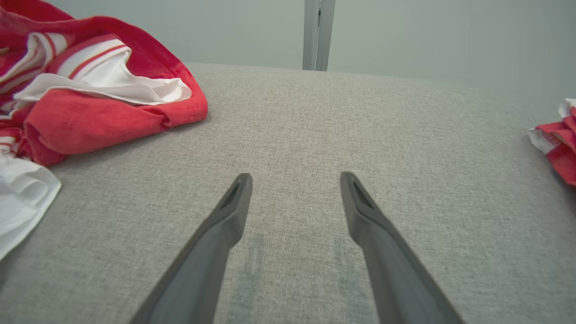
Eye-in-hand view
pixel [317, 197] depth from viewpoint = 15.4 cm
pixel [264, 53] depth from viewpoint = 64.0 cm
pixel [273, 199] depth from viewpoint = 15.3 cm
